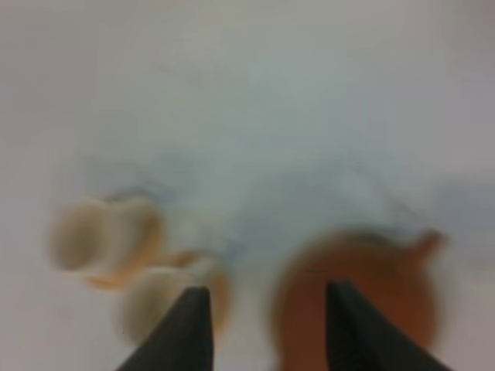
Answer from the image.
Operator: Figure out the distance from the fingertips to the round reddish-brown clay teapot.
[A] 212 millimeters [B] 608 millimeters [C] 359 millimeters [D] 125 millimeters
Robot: [A]
